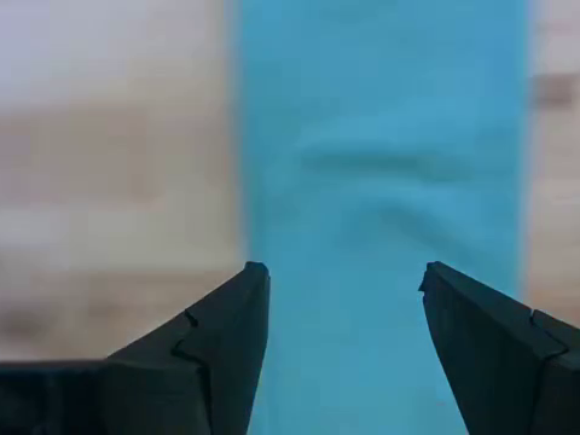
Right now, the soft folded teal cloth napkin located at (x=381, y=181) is 7 centimetres from the gripper tips.
